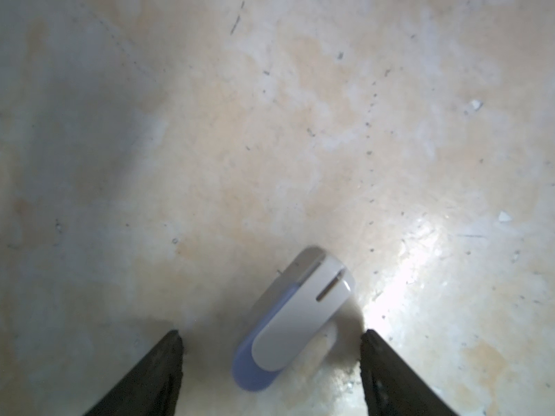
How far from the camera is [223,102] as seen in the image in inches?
3.55

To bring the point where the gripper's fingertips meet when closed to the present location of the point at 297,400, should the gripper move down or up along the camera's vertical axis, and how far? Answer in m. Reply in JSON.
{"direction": "down", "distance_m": 0.024}

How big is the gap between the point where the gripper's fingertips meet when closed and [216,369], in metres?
0.03

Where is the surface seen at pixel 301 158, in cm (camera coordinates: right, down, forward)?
(0.9, -1.8, 9.1)

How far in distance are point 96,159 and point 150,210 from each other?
0.03 m

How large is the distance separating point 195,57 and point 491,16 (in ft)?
0.38

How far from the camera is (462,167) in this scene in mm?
92

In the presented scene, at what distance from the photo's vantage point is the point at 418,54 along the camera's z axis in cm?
9.0

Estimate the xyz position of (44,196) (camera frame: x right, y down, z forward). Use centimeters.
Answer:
(-9.2, -0.4, 9.2)

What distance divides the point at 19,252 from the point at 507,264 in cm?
19.7

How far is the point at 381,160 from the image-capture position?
0.09m

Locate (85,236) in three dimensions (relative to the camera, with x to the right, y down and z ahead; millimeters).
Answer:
(-76, 11, 92)

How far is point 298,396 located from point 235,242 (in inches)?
2.59

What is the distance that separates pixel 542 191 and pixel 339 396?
11.3cm

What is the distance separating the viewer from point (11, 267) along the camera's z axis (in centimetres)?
9.3

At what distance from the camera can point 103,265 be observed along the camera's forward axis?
0.305ft

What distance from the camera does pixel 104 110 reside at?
0.09m

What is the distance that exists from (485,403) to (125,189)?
6.68 inches

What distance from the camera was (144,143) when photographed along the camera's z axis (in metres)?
0.09

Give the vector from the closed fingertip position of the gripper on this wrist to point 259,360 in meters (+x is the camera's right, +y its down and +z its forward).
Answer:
(-0.007, 0.003, -0.008)

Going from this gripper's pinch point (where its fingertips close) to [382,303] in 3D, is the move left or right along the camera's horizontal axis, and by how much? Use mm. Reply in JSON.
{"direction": "right", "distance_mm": 43}

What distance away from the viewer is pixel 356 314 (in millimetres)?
95
